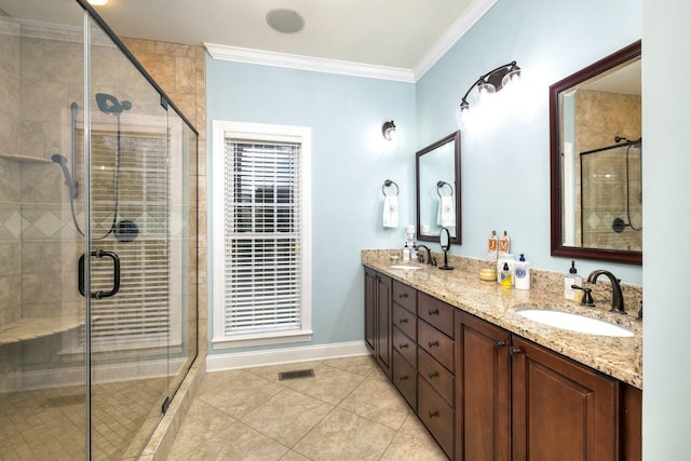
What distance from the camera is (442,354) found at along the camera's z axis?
153 centimetres

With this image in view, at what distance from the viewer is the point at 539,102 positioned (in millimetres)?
1646

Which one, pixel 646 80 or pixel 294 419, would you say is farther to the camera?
pixel 294 419

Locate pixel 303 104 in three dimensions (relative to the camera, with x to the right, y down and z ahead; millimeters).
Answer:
(-392, -1191, 2818)

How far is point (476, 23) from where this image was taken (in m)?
2.14

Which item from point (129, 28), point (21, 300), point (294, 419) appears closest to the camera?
point (21, 300)

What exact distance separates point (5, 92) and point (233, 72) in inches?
72.4

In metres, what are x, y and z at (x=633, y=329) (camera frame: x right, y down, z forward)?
(1.00, 0.34, 1.04)

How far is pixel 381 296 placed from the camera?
8.13ft

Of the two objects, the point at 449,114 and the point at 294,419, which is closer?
the point at 294,419

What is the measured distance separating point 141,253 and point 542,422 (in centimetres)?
207

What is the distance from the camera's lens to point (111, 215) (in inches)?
58.8

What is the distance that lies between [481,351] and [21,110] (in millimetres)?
2029

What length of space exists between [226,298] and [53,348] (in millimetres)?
1409

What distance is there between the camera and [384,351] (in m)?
2.42

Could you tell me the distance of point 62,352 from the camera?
1.30m

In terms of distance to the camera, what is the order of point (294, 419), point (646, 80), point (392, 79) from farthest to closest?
1. point (392, 79)
2. point (294, 419)
3. point (646, 80)

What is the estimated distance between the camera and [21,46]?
1164mm

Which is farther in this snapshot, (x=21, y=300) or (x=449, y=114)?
(x=449, y=114)

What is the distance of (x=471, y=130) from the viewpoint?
2.21 meters

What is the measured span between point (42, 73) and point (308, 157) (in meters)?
1.82

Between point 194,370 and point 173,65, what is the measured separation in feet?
8.44

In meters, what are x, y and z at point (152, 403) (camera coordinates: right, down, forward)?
(-1.12, 1.01, 1.74)
